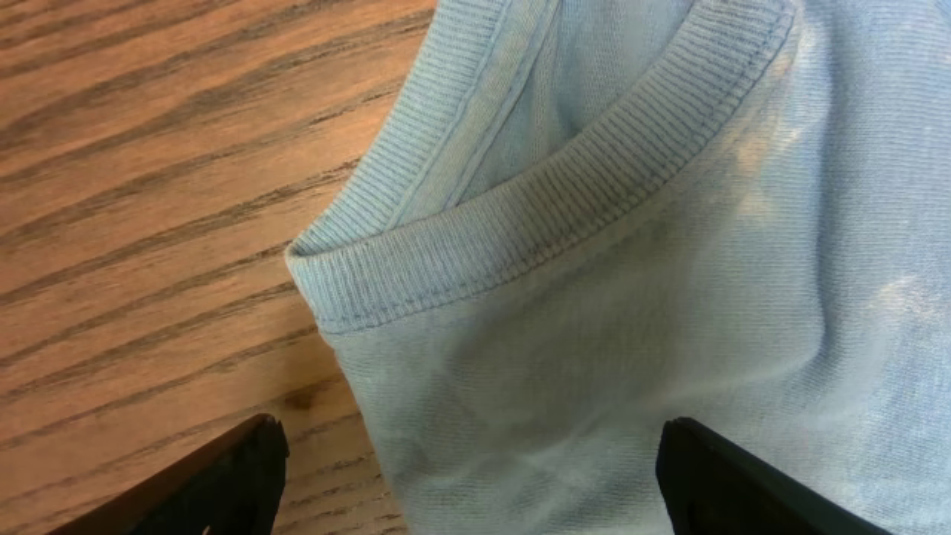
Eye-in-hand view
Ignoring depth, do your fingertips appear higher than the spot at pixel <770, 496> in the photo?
Yes.
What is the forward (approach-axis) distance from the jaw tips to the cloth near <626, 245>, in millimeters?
Approximately 20 mm.
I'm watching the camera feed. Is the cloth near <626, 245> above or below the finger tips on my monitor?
Above.
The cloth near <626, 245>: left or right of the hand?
Right.
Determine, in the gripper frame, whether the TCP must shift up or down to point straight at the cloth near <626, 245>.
Up.
